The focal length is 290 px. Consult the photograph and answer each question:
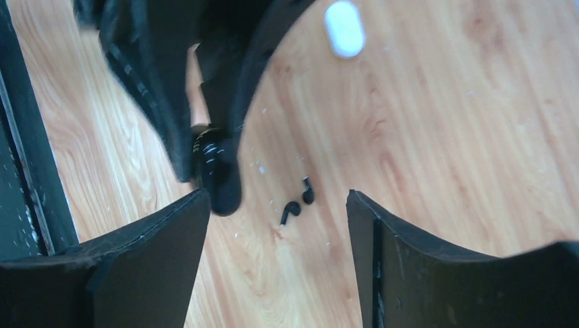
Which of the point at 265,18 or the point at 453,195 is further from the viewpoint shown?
the point at 453,195

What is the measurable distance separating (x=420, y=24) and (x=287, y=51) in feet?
0.595

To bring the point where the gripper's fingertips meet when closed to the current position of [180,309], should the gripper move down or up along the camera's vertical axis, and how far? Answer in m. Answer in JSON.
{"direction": "down", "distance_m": 0.037}

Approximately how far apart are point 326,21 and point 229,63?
9.90 inches

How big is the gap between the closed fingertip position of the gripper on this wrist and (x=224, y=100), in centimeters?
5.9

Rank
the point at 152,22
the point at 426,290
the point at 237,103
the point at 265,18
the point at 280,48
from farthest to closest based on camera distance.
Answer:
the point at 280,48 > the point at 237,103 > the point at 265,18 > the point at 152,22 > the point at 426,290

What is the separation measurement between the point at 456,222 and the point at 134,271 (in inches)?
15.10

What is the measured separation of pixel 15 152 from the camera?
12.42 inches

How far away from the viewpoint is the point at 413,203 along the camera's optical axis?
1.176 ft

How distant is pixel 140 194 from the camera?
324 mm

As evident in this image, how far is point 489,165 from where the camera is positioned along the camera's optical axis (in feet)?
1.228

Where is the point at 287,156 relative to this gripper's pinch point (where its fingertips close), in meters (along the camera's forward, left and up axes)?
(0.197, -0.007, 0.025)

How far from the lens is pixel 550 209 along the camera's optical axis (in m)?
0.378

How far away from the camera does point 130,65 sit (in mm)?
141

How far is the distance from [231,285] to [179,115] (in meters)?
0.249

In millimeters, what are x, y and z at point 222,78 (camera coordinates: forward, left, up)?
(156, 34, 45)

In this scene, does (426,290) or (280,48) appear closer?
(426,290)

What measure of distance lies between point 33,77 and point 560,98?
65.6cm

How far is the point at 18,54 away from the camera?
1.065 ft

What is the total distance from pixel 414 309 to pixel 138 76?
0.485ft

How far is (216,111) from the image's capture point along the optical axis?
0.169m

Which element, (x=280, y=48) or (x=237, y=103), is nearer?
(x=237, y=103)

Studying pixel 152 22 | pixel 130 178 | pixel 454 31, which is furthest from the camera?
pixel 454 31

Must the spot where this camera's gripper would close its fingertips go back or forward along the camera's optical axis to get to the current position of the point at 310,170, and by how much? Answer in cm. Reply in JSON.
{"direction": "forward", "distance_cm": 19.9}

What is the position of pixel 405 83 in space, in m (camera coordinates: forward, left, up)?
(0.371, -0.152, 0.100)

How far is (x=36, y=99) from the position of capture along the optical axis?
32.1 centimetres

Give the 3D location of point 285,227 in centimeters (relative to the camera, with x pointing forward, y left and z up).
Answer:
(33.9, 0.2, -7.6)
